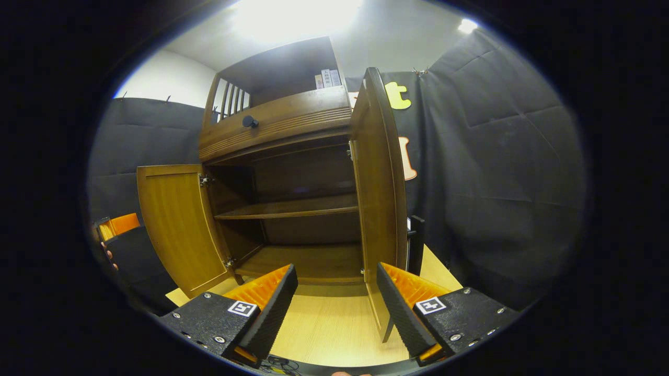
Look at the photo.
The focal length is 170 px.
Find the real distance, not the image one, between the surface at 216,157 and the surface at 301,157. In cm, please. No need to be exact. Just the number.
40
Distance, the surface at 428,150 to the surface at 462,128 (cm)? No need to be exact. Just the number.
28
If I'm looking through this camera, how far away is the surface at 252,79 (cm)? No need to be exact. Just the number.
57
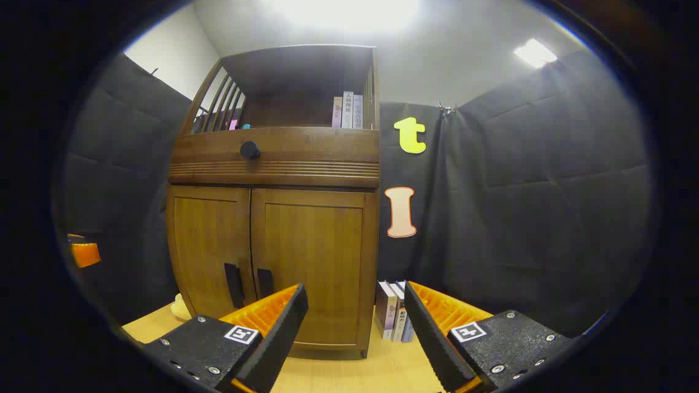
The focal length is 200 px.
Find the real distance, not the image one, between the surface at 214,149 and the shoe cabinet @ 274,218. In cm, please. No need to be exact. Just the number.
25
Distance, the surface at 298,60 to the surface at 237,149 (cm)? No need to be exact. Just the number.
44
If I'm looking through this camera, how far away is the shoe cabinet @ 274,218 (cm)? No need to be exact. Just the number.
38
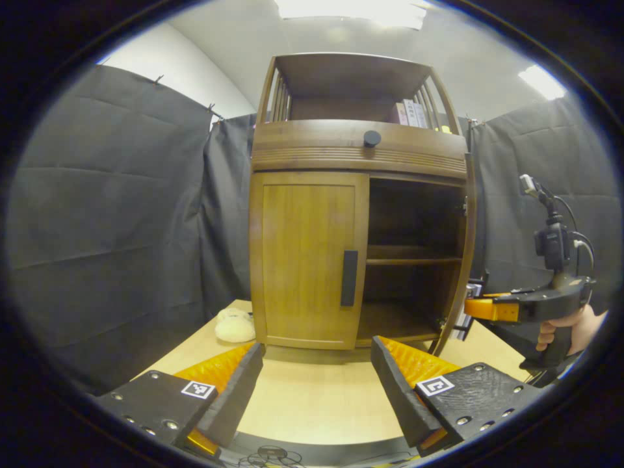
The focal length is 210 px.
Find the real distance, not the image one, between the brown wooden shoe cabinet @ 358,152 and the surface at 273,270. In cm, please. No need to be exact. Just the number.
38
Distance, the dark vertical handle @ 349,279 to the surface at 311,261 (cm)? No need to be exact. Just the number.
10
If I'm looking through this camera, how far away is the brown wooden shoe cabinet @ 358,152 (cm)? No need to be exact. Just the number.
44
